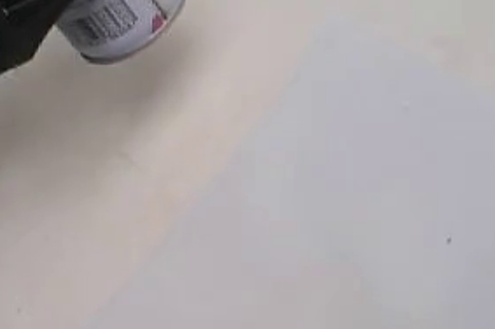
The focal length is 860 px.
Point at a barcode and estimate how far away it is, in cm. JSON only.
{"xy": [112, 20], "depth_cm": 39.0}
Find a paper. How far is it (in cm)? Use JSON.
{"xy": [443, 317], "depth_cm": 31.8}
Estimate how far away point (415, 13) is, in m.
0.387
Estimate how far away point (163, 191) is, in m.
0.436
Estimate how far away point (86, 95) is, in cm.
51.0
